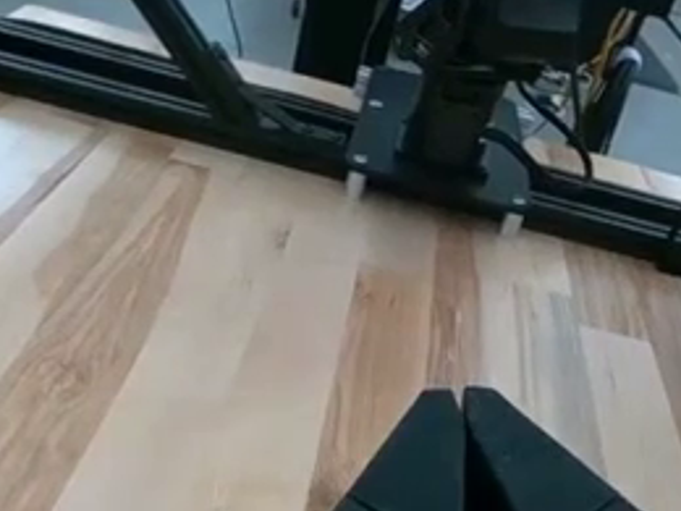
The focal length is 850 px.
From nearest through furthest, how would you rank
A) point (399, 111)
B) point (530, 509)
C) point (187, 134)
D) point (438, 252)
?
1. point (530, 509)
2. point (438, 252)
3. point (187, 134)
4. point (399, 111)

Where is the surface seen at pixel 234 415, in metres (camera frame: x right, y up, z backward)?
(-0.045, -0.069, -0.363)

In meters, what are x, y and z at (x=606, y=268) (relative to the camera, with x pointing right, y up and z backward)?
(0.176, -0.009, -0.556)

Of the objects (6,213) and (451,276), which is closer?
(6,213)

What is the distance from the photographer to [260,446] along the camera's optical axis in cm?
35.1

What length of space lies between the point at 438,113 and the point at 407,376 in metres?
0.207

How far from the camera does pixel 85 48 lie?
0.622 meters

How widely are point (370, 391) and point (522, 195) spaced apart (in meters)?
0.222

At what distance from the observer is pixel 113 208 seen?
1.598ft

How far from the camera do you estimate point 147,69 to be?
60.9 cm

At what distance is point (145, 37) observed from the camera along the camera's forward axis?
27.01 inches

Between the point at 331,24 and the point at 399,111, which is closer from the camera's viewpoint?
the point at 399,111

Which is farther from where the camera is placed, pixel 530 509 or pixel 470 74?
pixel 470 74

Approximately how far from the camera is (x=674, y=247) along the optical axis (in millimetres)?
564

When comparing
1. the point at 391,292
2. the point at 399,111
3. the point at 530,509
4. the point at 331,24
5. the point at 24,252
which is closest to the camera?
the point at 530,509

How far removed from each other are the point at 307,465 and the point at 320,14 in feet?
2.295

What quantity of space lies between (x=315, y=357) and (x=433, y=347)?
0.220 ft

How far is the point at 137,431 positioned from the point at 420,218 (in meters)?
0.269

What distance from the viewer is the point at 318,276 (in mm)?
471

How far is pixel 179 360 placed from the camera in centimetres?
38.5

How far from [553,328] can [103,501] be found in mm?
273

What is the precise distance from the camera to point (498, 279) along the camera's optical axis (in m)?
0.512

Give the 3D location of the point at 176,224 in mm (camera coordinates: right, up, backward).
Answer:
(-92, 17, -485)
